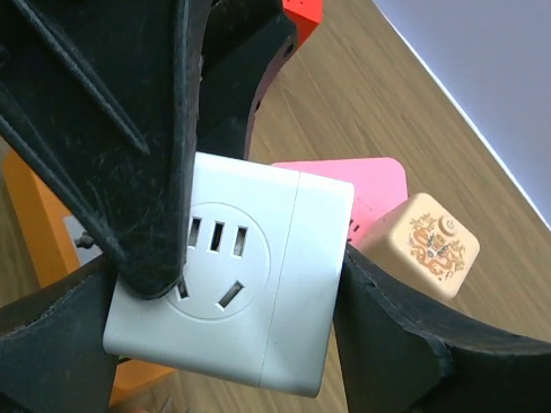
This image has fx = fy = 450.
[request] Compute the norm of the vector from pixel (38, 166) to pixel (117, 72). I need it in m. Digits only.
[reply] 0.029
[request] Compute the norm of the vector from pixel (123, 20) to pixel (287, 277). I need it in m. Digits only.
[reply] 0.075
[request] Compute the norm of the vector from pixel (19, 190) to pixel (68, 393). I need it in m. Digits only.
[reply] 0.183
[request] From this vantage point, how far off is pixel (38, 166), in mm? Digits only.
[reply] 102
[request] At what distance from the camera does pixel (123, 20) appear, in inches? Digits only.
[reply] 4.0
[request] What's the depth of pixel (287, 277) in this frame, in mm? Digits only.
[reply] 117
